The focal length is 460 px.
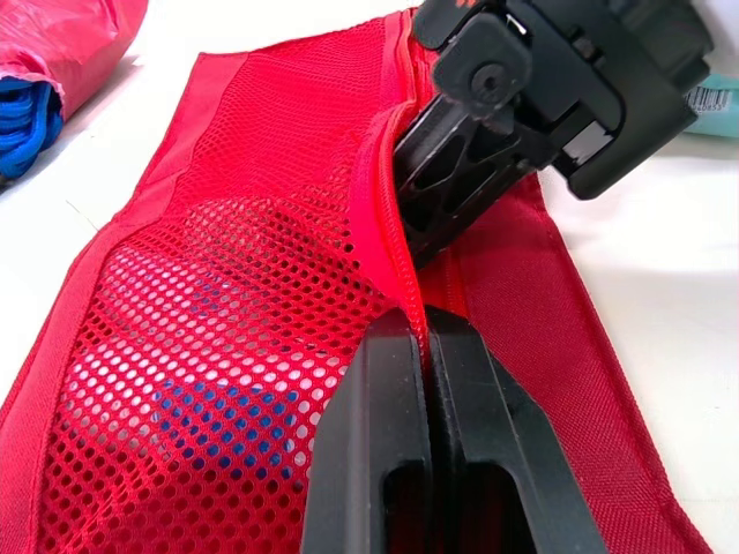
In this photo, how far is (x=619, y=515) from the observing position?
0.300 feet

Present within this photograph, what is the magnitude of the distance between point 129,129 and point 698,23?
0.337 meters

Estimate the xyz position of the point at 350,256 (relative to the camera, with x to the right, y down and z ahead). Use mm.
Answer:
(-6, -6, 128)

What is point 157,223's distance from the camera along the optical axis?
168mm

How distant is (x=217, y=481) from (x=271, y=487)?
12mm

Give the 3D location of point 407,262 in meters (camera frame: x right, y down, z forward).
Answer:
(0.007, -0.003, 0.096)

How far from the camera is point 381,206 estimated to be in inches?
4.21

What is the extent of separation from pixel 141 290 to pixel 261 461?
2.91 inches

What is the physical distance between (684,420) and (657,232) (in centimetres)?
6.2

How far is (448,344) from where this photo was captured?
0.072 m

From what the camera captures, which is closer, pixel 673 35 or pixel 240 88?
pixel 673 35

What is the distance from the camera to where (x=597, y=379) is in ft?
0.370

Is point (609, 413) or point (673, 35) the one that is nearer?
point (673, 35)

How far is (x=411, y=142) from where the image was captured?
116mm

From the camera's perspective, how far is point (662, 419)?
0.334ft

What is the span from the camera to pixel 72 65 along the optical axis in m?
0.337

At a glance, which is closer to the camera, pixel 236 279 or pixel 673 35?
pixel 673 35

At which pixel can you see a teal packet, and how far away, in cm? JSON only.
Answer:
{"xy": [718, 98], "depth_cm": 14.7}
